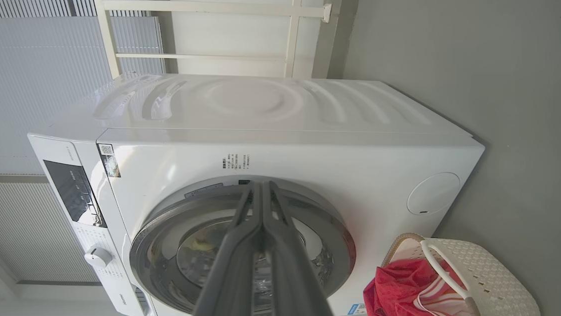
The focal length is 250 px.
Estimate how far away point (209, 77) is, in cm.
68.6
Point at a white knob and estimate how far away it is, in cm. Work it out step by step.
Location: (97, 257)
Endpoints: (88, 249), (106, 264)
Size in pixels = sqrt((106 - 88)^2 + (264 - 249)^2) = 23 px
Physical size: about 5.2 cm
Distance from the camera = focal length * physical size / size in pixels = 250 * 5.2 / 23 = 56.5 cm
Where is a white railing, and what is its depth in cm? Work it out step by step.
Location: (293, 11)
Endpoints: (98, 22), (298, 22)
Size in pixels = 298 - 98 = 200 px
Physical size: about 77.2 cm
Distance from the camera = focal length * physical size / size in pixels = 250 * 77.2 / 200 = 96.5 cm
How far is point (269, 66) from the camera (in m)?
1.09
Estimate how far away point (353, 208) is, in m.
0.46
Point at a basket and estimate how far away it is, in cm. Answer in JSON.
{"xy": [500, 302], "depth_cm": 33.1}
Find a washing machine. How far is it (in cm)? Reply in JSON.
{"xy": [153, 151], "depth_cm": 39.3}
